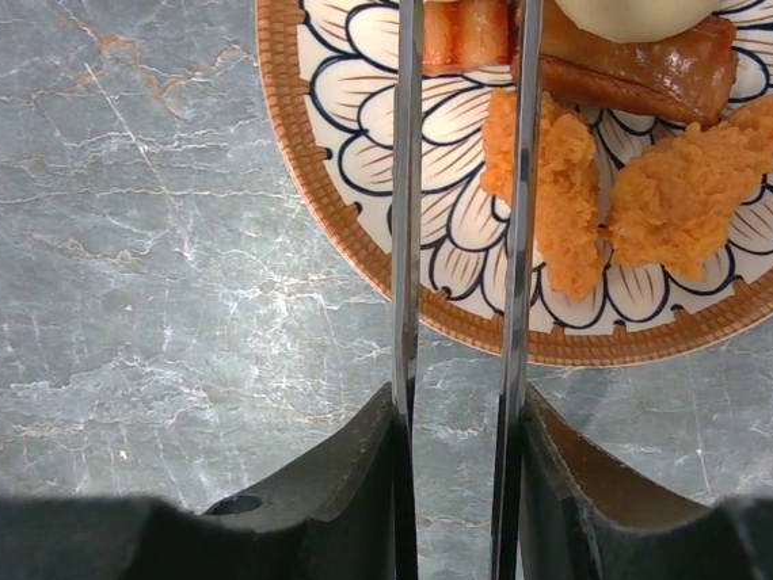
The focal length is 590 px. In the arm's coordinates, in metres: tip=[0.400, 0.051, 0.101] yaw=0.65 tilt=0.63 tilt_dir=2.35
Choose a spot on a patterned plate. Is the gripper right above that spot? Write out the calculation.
Patterned plate: at (301, 136)
Spot straight below the gripper: (475, 335)
Error right in the picture ~ -0.058 m
Error up in the picture ~ 0.066 m
Picture right, in the arm's axes = (cos(yaw), sin(yaw)) = (cos(0.65), sin(0.65)) = (0.796, 0.605)
Picture up, in the arm's axes = (-sin(yaw), cos(yaw)) = (-0.605, 0.796)
Move = error right * picture right + error up * picture up = -0.058 * (0.796, 0.605) + 0.066 * (-0.605, 0.796) = (-0.086, 0.017) m
Target = tip + move = (0.400, 0.051) + (-0.086, 0.017) = (0.314, 0.068) m
Length of the move = sqrt((-0.086)**2 + 0.017**2) = 0.088 m
Lined up (within 0.02 m)? 0.088 >= 0.02, so no
